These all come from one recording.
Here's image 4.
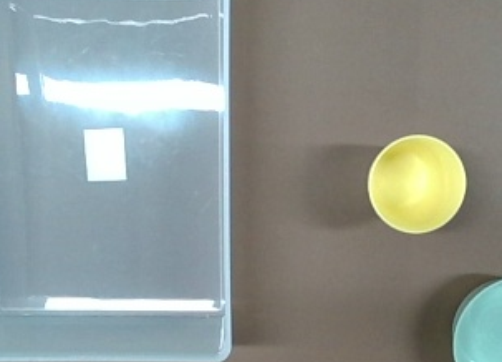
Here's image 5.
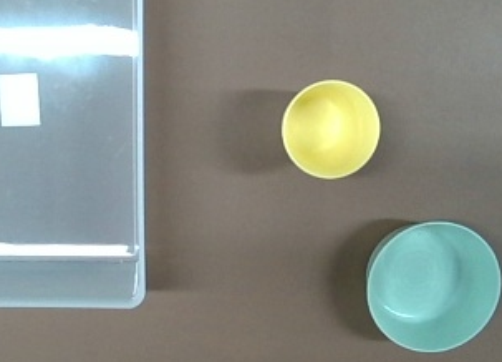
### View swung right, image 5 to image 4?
No

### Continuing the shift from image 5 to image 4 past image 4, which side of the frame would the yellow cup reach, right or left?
Right

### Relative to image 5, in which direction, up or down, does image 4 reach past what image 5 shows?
Up

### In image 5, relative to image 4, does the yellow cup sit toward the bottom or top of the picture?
Top

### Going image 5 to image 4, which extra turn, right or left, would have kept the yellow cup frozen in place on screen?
Right

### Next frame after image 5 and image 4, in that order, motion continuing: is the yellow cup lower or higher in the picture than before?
Lower

